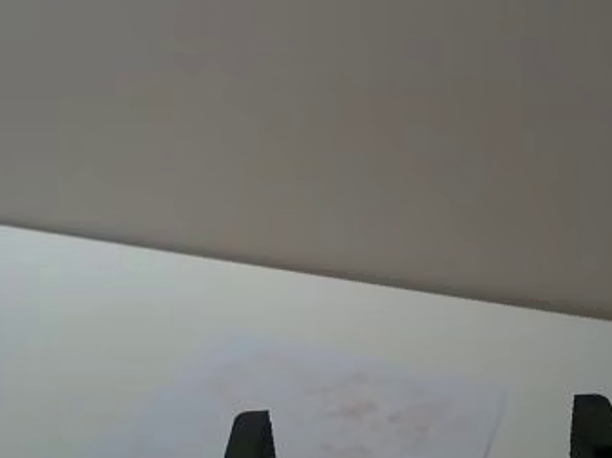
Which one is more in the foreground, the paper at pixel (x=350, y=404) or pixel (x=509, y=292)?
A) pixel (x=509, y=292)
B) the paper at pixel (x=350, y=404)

B

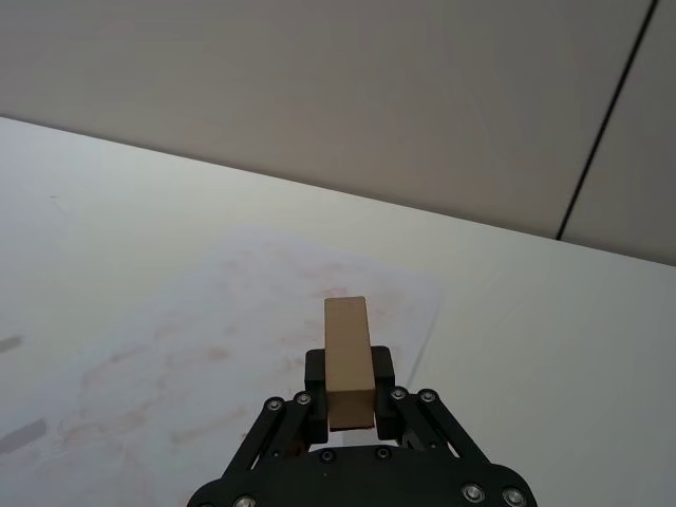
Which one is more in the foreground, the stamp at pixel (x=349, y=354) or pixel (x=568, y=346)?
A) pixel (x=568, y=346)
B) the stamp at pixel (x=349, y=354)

B

